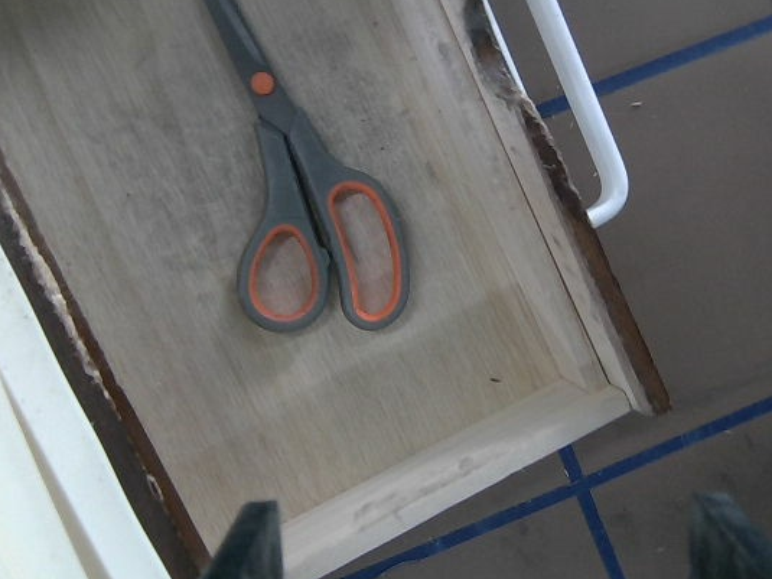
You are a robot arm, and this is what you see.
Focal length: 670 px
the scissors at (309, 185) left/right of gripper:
left
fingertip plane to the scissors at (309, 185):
14 cm
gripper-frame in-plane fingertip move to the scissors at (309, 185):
7 cm to the left, 8 cm up
